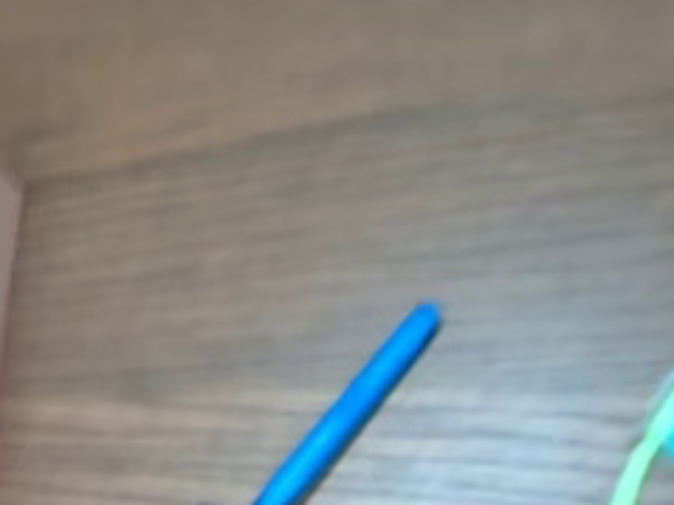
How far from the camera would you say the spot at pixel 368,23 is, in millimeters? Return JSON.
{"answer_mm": 398}

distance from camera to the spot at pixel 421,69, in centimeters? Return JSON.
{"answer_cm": 38.4}

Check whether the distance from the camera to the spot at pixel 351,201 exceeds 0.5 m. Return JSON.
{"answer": false}

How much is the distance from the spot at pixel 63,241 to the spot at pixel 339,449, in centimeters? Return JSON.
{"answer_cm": 14.7}

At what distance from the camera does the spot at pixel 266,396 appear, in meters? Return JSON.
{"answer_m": 0.340}

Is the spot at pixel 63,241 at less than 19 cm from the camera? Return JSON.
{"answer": false}

